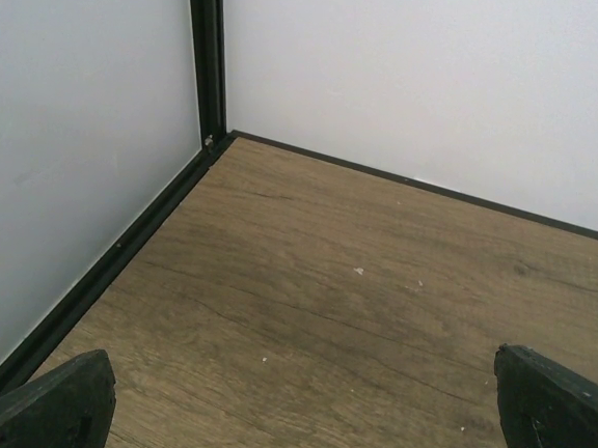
Operator: Which is the closer of the two, the spot at pixel (269, 163) or the spot at pixel (98, 310)?
Robot: the spot at pixel (98, 310)
Operator: Is it the case that the spot at pixel (372, 319) is closer to the camera than the spot at pixel (25, 63)? Reply YES or NO.
Robot: NO
Operator: what's the real distance the spot at pixel (25, 63) to the spot at pixel (98, 310)
Roughly is fine.
Robot: 8 inches
Operator: Which is nearer to us in this shot, the spot at pixel (299, 59) or the spot at pixel (136, 71)?
Robot: the spot at pixel (136, 71)
